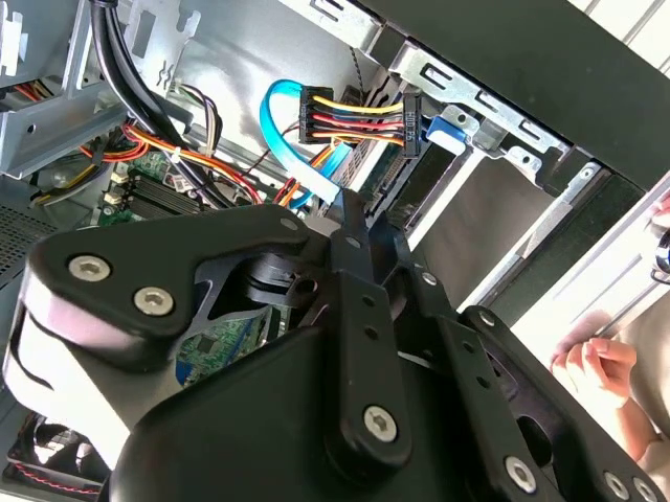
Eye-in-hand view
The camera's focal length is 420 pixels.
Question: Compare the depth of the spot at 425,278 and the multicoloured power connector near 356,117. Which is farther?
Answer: the multicoloured power connector near 356,117

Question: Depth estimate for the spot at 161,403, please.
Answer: 6.2 cm

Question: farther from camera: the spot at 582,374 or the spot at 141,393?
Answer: the spot at 582,374

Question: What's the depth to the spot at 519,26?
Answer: 14.3 cm

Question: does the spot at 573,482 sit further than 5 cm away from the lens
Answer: yes

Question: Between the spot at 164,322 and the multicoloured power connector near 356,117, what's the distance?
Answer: 12.3 cm

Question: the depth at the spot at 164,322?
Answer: 6.8 cm

